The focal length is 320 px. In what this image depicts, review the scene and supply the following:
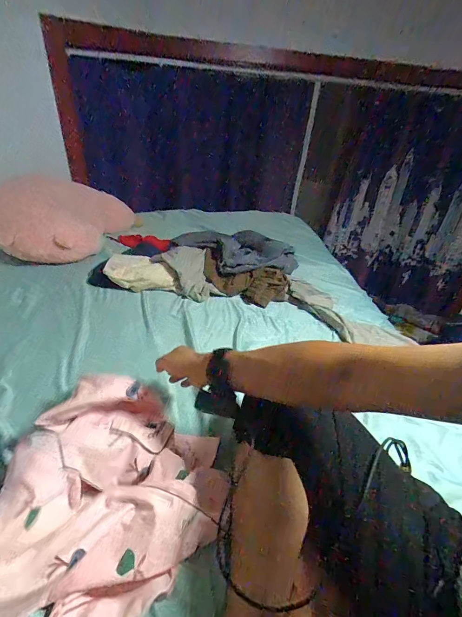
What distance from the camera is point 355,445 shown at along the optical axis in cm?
51.1

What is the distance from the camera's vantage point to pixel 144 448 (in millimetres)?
530

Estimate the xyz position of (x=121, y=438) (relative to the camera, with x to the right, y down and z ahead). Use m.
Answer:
(-0.179, 0.212, 0.528)

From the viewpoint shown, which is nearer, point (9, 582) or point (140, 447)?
point (9, 582)

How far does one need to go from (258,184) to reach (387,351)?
1.302 m

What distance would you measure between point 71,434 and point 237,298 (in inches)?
24.08

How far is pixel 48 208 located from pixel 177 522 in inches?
38.78

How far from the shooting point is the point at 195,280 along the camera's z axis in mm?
1000

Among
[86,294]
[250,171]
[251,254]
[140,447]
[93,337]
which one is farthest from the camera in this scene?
[250,171]

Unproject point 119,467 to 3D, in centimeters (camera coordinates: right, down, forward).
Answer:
(-17.5, 25.0, 50.8)

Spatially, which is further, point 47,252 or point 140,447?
point 47,252

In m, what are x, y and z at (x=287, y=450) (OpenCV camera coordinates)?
(0.092, 0.230, 0.526)

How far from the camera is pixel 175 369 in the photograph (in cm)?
56.5

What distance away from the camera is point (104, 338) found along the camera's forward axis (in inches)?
32.40

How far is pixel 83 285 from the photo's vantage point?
979mm

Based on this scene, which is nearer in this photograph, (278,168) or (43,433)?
(43,433)

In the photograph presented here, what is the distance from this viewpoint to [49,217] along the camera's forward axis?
102.3cm

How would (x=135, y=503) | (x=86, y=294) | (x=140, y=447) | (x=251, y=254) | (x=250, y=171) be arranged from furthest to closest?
(x=250, y=171)
(x=251, y=254)
(x=86, y=294)
(x=140, y=447)
(x=135, y=503)

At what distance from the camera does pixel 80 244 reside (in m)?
1.100

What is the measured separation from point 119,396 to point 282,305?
596mm

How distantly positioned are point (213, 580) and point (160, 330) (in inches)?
21.38

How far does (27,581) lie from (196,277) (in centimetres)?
77.2

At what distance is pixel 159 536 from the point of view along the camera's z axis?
0.438 meters
